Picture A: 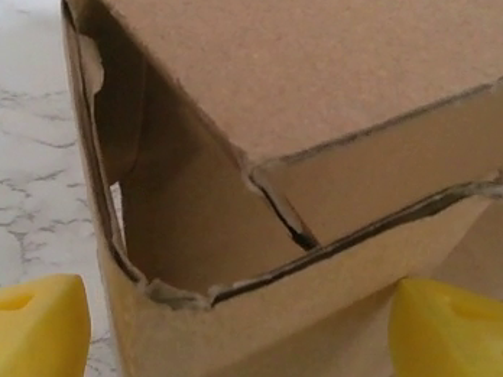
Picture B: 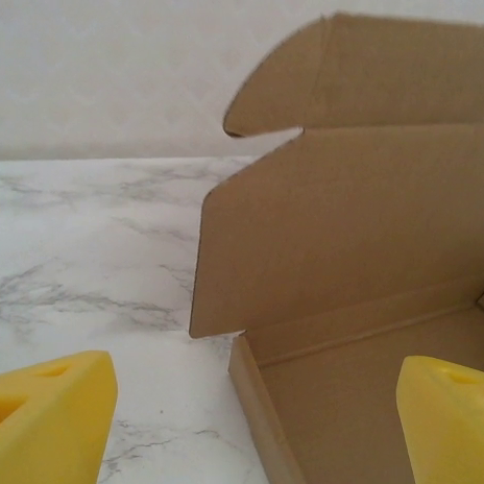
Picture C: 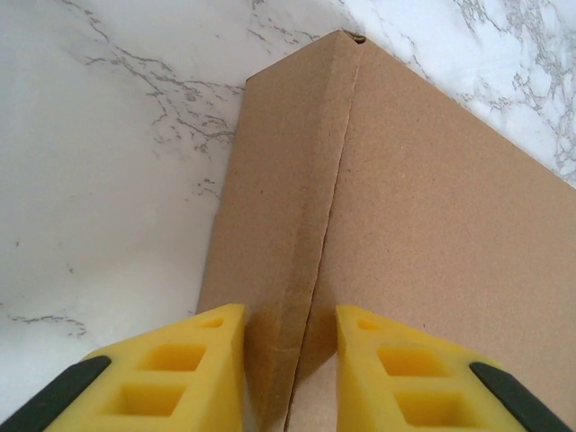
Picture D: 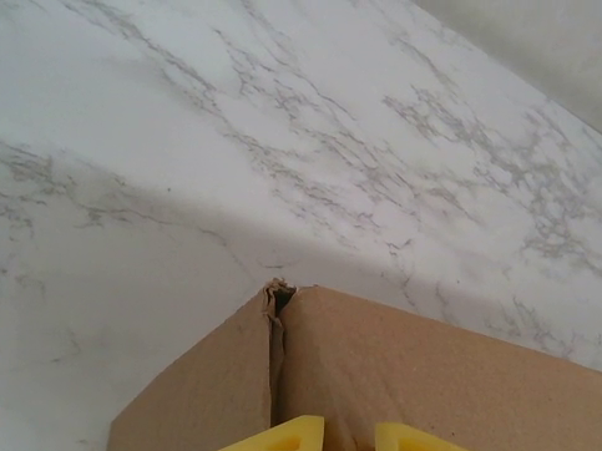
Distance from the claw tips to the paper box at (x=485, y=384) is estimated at 2.4 in.
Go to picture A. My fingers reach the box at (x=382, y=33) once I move 0.9 in to the right, 1.6 in up and 0.8 in forward.
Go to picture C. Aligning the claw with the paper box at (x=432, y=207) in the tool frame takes 1.9 in to the right and 0.6 in up.
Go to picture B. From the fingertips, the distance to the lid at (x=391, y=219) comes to 7.2 in.
